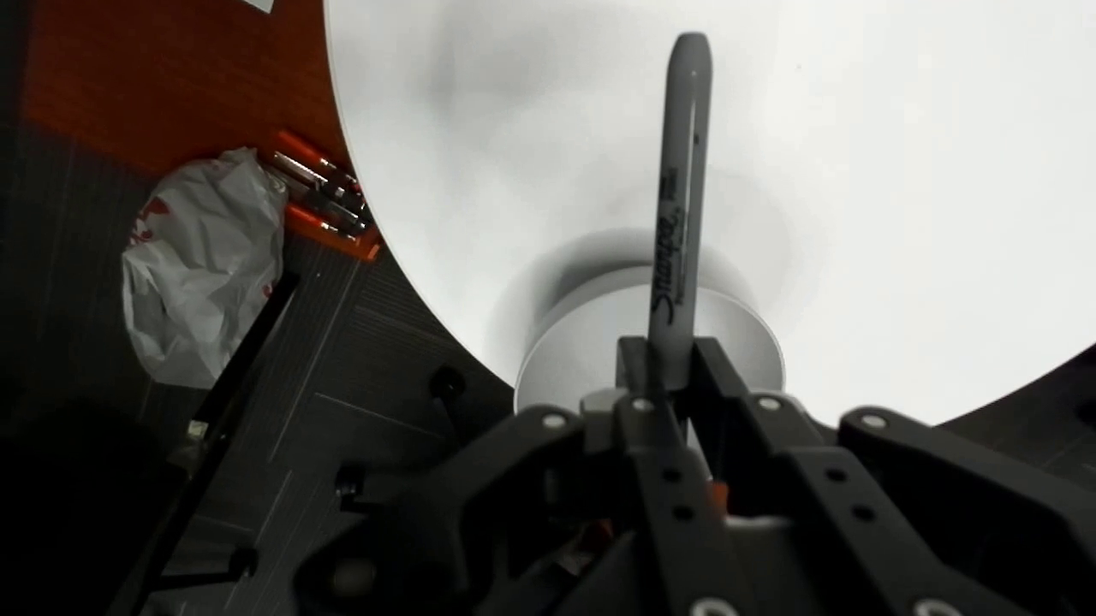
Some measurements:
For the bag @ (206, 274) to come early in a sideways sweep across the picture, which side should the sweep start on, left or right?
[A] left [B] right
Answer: A
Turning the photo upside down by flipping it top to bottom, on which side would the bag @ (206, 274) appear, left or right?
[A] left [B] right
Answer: A
